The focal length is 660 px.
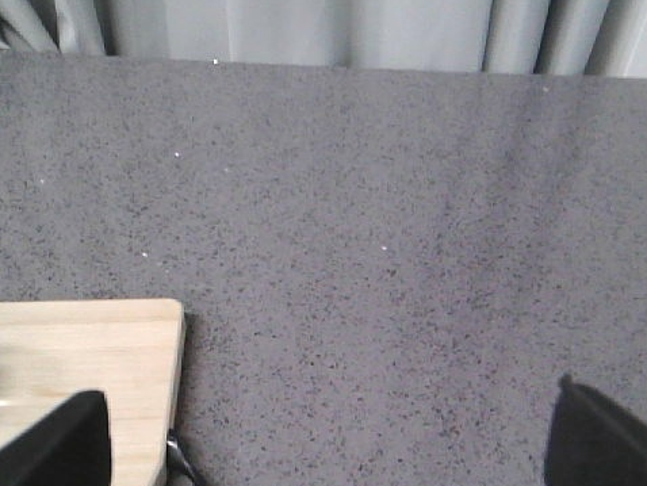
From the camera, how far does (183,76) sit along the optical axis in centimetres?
59.7

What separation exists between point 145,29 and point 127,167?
197 millimetres

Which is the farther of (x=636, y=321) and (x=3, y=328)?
(x=636, y=321)

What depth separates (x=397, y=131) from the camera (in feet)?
1.787

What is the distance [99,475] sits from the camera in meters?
0.109

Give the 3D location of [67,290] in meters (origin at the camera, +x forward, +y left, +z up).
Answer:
(0.400, 0.152, -0.028)

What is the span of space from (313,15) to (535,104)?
212 mm

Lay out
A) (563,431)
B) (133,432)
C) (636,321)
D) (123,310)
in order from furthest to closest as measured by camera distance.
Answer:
(636,321) → (123,310) → (133,432) → (563,431)

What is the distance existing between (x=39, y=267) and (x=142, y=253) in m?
0.061

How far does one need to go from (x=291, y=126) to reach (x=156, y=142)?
108 millimetres

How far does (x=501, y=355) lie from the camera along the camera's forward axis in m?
0.374

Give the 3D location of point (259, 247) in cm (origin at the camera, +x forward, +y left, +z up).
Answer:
(43.5, 4.2, -0.3)

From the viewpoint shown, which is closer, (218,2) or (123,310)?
(123,310)

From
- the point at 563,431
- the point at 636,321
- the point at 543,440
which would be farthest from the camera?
the point at 636,321

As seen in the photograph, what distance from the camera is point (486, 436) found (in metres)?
0.334

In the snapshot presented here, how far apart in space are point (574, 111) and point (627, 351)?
0.887ft

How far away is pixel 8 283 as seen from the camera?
1.318 ft

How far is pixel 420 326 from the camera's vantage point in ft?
1.272

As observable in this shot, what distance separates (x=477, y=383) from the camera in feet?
1.177

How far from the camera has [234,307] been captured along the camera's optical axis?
39.4 centimetres

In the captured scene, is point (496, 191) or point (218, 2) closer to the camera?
point (496, 191)

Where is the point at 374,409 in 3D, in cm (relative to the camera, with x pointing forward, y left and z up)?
(34.4, -2.7, -8.7)

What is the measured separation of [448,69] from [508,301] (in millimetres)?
298
